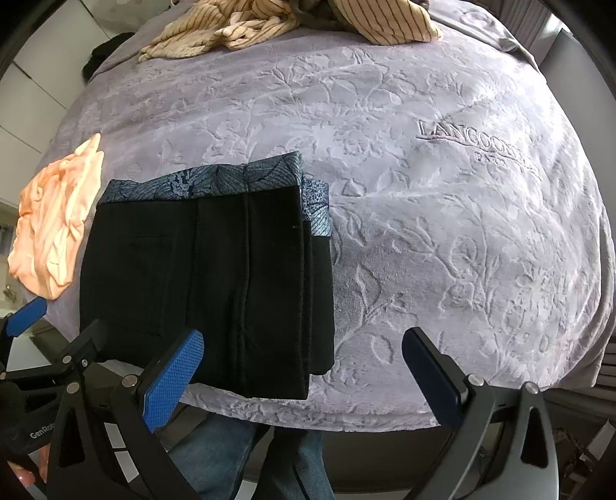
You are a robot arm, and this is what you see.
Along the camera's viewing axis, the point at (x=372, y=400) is 19.3 centimetres out.
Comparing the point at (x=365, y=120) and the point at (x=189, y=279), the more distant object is the point at (x=365, y=120).
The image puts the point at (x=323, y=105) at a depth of 27.6 centimetres.
